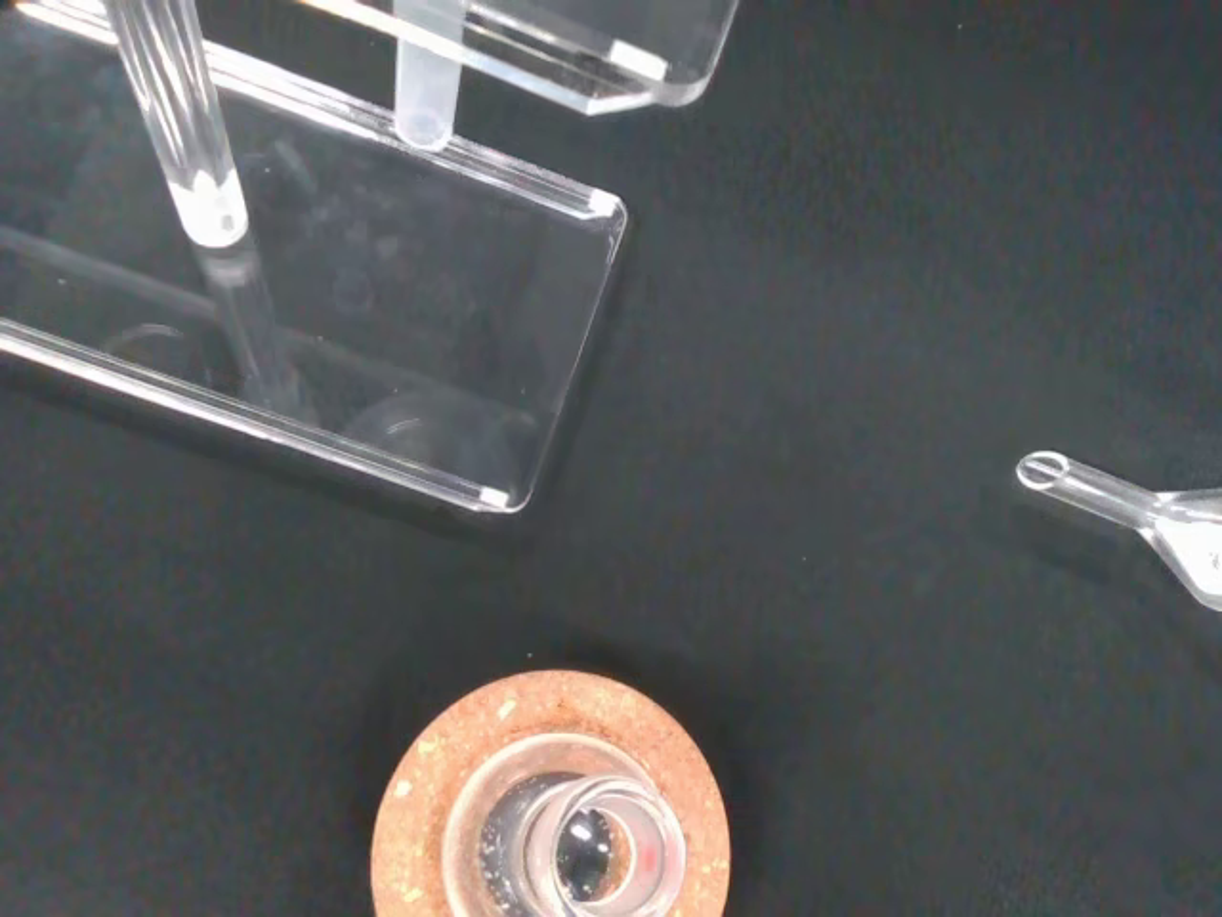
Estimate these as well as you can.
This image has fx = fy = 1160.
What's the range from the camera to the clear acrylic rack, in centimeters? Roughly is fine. 29 cm.
